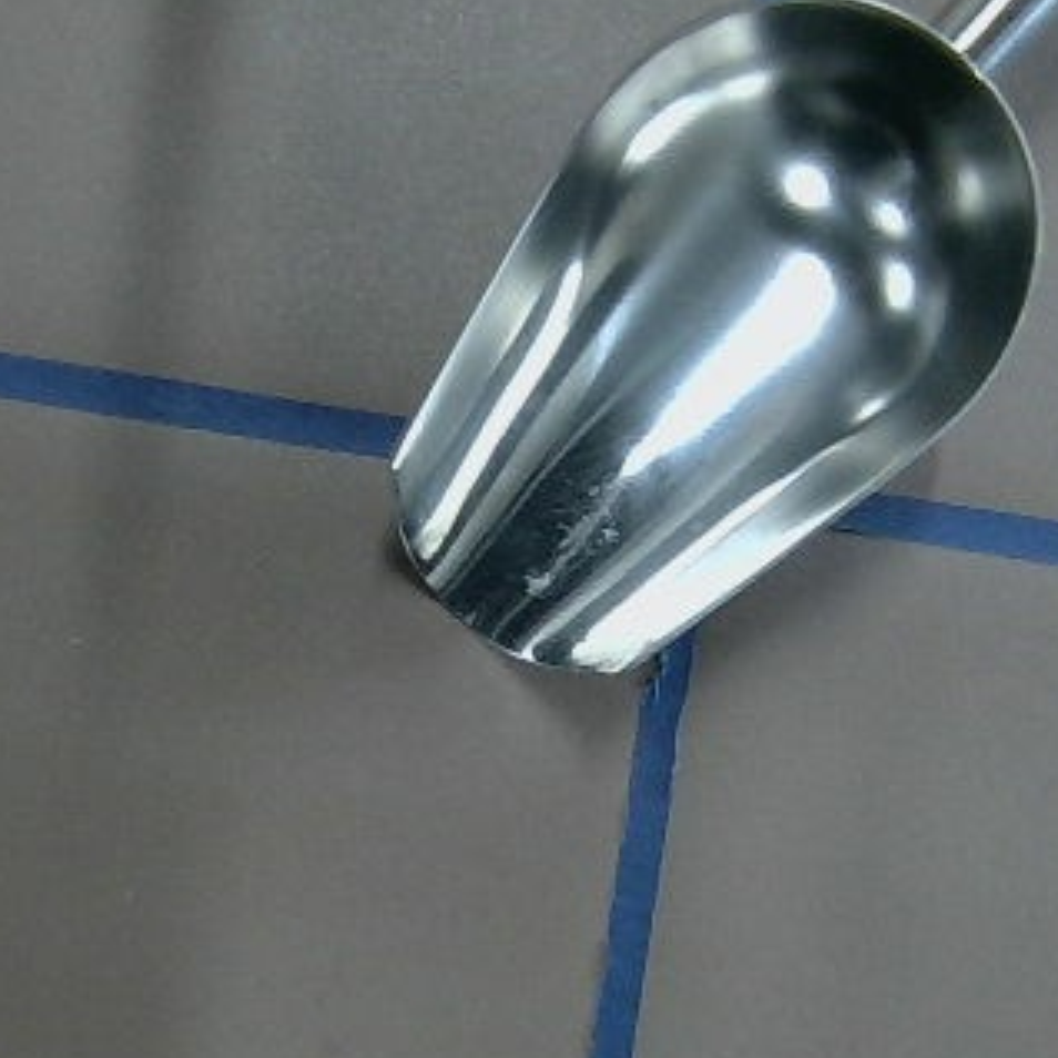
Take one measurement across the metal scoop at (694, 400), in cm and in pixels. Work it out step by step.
Real size: about 14.7 cm
Edge pixels: (535, 660), (924, 28)
Apparent size = sqrt((924 - 535)^2 + (660 - 28)^2) = 742 px
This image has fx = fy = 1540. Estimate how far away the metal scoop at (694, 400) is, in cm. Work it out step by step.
Distance = focal length * real size / apparent size = 1540 * 14.7 / 742 = 30.5 cm
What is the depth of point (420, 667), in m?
0.34
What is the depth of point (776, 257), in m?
0.32
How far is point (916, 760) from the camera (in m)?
0.35
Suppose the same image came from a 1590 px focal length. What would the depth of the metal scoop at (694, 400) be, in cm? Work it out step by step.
Distance = focal length * real size / apparent size = 1590 * 14.7 / 742 = 31.5 cm
